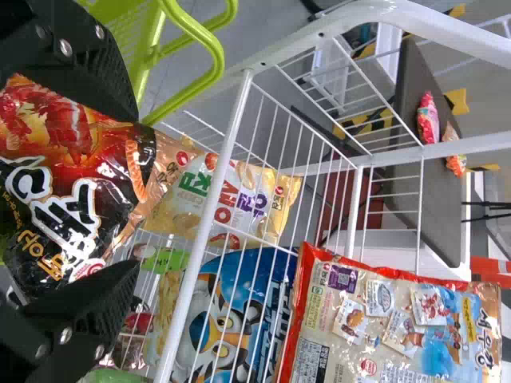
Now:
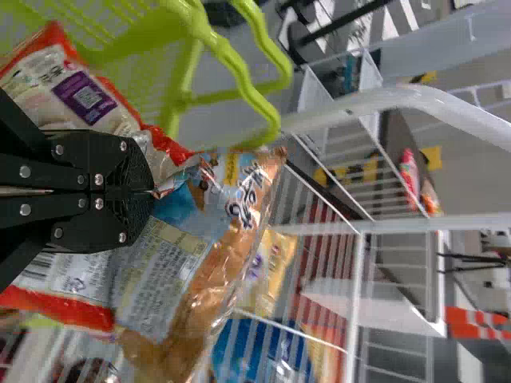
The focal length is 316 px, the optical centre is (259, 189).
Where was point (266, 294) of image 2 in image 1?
[272, 231]
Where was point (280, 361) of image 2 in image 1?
[282, 282]
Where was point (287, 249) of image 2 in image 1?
[291, 188]
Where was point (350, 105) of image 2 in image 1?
[321, 27]
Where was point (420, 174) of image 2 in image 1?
[441, 118]
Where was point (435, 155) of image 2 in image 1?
[461, 98]
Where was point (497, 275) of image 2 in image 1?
out of view
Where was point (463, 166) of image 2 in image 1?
[492, 107]
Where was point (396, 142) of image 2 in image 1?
[414, 85]
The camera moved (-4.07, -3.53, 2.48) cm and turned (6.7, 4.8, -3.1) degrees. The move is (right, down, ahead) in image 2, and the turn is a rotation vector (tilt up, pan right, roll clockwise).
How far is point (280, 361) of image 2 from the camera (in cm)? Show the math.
In image 1: (282, 282)
Lens distortion: small
Without the rotation = (282, 282) rotated by (-6.7, -4.8, 3.1) degrees = (250, 324)
Shift in y = 324 − 361 = -37 px
Pixels from centre = 324 − 189 = 135 px
Depth = (focal length × move down − pixels from centre × move ahead) ÷ shift = (316 × (-3.53) − 135 × 2.48) ÷ (-37) = (-1115.48 − 334.8) ÷ (-37) = -1450.28 ÷ (-37) = 39.2 cm
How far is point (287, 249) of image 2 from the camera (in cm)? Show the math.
In image 1: (291, 188)
Lens distortion: small
Without the rotation = (291, 188) rotated by (-6.7, -4.8, 3.1) degrees = (264, 226)
Shift in x = 264 − 287 = -23 px
Pixels from centre = 264 − 259 = 5 px
Depth = (focal length × move right − pixels from centre × move ahead) ÷ shift = (316 × (-4.07) − 5 × 2.48) ÷ (-23) = (-1286.12 − 12.4) ÷ (-23) = -1298.52 ÷ (-23) = 56.5 cm
